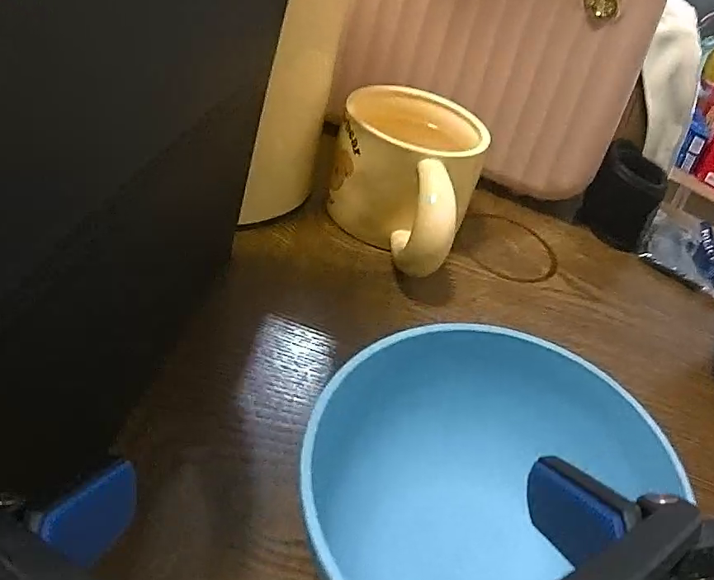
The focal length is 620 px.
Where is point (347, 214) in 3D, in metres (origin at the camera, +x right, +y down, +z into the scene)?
(-0.006, -0.049, 0.400)

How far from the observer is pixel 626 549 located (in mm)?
78

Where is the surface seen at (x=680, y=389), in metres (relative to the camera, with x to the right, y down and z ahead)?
(0.214, 0.064, 0.364)

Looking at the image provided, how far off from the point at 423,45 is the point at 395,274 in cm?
18.1

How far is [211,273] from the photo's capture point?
1.064 ft

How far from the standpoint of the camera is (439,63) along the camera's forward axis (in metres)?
0.439

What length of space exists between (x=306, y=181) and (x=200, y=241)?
0.134 meters

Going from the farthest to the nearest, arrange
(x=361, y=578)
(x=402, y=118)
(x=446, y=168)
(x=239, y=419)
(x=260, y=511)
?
(x=402, y=118) > (x=446, y=168) > (x=239, y=419) > (x=260, y=511) > (x=361, y=578)

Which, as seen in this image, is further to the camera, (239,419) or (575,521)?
(239,419)

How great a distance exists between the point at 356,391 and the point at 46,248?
12.1 cm

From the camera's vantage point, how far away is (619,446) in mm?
237

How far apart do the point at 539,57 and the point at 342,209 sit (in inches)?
7.26

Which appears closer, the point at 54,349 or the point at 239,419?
the point at 54,349

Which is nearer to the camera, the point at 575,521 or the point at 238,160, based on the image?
the point at 575,521

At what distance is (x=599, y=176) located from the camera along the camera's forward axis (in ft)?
1.538

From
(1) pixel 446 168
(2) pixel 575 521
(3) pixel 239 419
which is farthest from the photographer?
(1) pixel 446 168

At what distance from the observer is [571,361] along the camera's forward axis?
0.250 metres

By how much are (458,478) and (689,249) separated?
366 mm

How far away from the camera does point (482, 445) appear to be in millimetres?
263

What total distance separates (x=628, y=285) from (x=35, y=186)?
1.378 ft

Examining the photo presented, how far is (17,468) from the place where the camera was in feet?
0.554

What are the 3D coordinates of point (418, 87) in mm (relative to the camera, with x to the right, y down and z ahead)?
(48, -156, 456)

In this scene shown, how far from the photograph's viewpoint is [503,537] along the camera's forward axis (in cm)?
24.9
